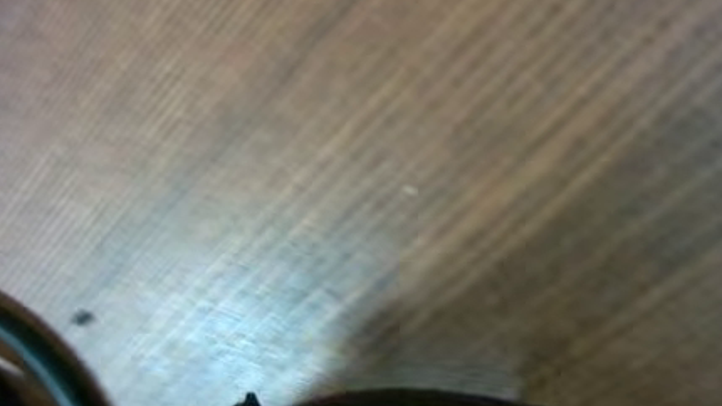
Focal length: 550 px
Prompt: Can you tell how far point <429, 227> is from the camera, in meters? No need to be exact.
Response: Point <429, 227> sits about 0.10 meters away.

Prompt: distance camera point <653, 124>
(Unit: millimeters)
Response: It's roughly 87 millimeters from the lens.

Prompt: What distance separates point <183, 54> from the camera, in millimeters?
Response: Around 116 millimeters.

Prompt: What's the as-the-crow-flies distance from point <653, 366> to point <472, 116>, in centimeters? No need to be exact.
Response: About 5 centimeters apart.

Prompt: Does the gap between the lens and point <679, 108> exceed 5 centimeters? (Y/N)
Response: Y

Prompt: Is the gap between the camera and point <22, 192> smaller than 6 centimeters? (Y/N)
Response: N

